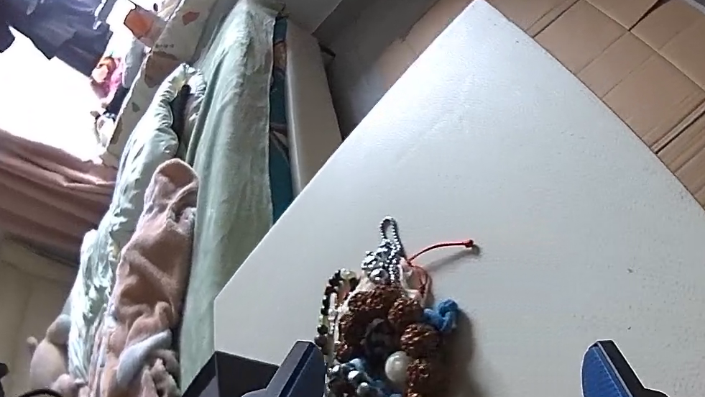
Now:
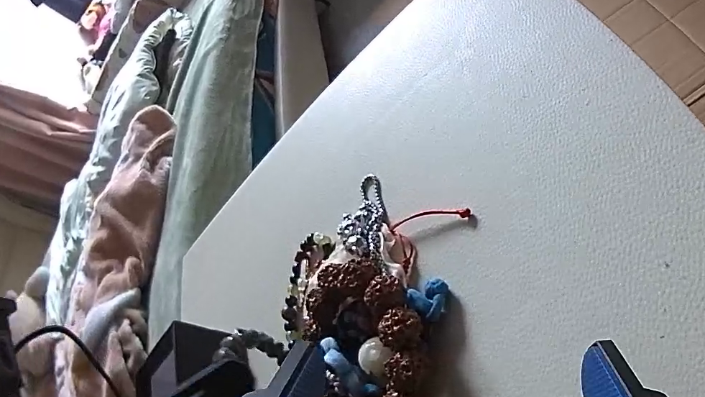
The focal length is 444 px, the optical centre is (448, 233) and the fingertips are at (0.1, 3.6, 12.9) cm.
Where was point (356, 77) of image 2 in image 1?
[367, 132]
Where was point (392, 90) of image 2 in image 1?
[401, 143]
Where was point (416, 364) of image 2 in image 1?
[432, 368]
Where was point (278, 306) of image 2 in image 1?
[312, 336]
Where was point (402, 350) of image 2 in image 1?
[420, 357]
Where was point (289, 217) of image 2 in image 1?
[315, 259]
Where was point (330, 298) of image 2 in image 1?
[359, 321]
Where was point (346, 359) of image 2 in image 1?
[369, 375]
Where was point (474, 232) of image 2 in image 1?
[478, 259]
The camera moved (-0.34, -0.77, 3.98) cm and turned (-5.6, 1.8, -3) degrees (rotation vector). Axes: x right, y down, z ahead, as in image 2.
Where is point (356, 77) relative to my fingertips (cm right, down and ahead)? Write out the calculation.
Same point in image 1: (367, 132)
Lens distortion: small
Without the rotation = (367, 132) rotated by (5.6, -1.8, 3) degrees = (357, 80)
Parallax in y = 80 − 77 = 3 px, too small to triangulate
Estimated depth ≈ 30.5 cm
Right of the camera ≈ -6.8 cm
Down from the camera ≈ -11.4 cm
From the fingertips = (right, down, depth) − fingertips = (-6.8, -11.4, 30.5) − (0.1, 3.6, 12.9) = (-6.9, -15.0, 17.6) cm
Between the fingers? no
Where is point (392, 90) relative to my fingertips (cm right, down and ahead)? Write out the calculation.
Same point in image 1: (401, 143)
Lens distortion: small
Without the rotation = (401, 143) rotated by (5.6, -1.8, 3) degrees = (392, 94)
Parallax in y = 94 − 90 = 4 px, too small to triangulate
Estimated depth ≈ 26.9 cm
Right of the camera ≈ -3.5 cm
Down from the camera ≈ -9.1 cm
From the fingertips = (right, down, depth) − fingertips = (-3.5, -9.1, 26.9) − (0.1, 3.6, 12.9) = (-3.6, -12.7, 14.0) cm
Between the fingers? no
